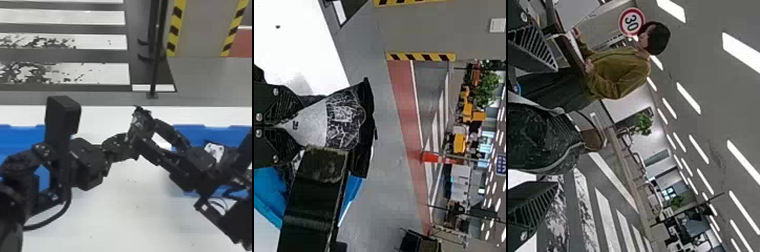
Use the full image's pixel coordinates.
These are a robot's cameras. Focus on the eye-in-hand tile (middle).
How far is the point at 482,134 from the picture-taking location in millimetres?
9530

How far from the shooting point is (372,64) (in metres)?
2.45

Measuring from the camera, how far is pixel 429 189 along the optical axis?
254.39 inches

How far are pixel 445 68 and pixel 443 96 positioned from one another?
0.83 m

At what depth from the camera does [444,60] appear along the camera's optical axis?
2475 millimetres

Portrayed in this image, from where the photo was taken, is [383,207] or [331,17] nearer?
[331,17]

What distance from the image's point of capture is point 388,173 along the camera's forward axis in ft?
11.30

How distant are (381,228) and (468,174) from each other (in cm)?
603.8

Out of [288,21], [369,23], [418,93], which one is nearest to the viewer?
[288,21]

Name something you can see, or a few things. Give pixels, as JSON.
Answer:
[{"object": "packet", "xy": [345, 120]}]

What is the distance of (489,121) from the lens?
9529mm

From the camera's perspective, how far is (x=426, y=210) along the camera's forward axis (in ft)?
21.03

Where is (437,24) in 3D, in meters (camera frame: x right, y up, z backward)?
(0.559, 0.994, -2.225)

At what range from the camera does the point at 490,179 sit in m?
8.80

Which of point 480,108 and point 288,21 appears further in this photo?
point 480,108

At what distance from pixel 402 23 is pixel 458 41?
1.941 feet

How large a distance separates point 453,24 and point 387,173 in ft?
7.14

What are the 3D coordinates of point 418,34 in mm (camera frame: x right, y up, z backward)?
(399, 950, -2371)
